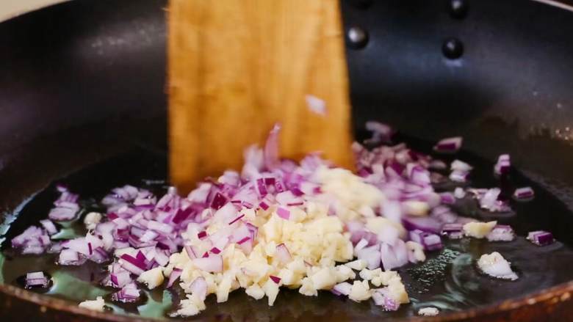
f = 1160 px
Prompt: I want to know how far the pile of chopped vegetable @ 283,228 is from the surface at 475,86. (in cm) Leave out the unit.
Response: 12.9

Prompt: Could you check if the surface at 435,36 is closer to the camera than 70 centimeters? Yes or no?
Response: Yes

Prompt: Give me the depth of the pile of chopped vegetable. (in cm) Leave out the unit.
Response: 38.8

